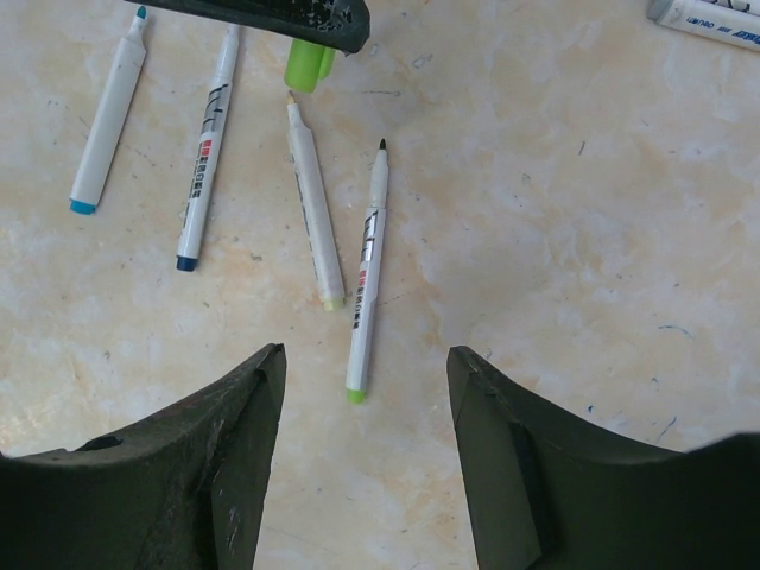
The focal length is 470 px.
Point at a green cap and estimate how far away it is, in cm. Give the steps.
Position in the image: (308, 64)
Edge pixels: (288, 62), (328, 73)
Size in the image = sqrt((328 - 288)**2 + (73 - 62)**2) = 41 px
Physical size ~ 1.3 cm
Distance from the camera = focal length * physical size / size in the image = 470 * 1.3 / 41 = 14.9 cm
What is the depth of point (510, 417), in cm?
8.8
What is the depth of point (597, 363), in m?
0.238
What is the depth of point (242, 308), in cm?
24.8
